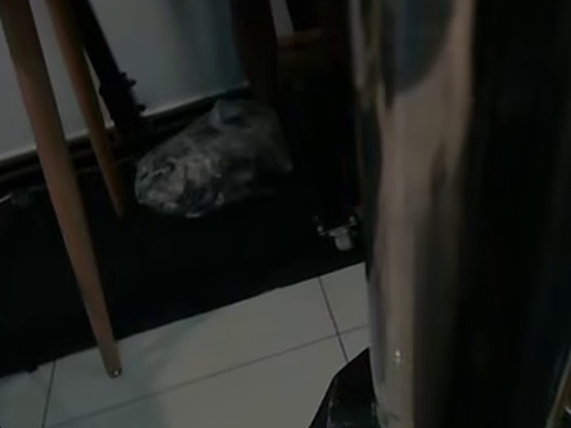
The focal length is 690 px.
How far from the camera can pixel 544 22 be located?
0.158 ft

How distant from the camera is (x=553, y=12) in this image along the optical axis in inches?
1.88

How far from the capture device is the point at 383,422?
0.06 metres

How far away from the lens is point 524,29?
49 mm

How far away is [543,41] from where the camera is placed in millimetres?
49
